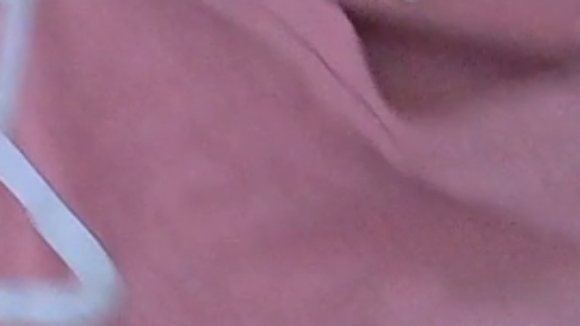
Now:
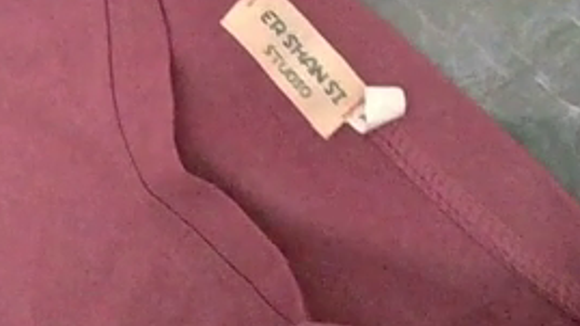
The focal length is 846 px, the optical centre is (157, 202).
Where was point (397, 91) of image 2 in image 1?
moved
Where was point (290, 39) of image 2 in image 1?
moved
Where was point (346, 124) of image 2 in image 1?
moved
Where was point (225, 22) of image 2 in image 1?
moved
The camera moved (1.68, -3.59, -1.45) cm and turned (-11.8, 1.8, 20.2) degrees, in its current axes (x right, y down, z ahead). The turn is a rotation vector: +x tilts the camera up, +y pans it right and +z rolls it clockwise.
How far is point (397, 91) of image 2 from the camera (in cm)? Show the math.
Match in image 1: it moved, so can't triangulate
Depth ≈ 20.7 cm
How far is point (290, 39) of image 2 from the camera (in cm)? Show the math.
Match in image 1: it moved, so can't triangulate
Depth ≈ 21.3 cm
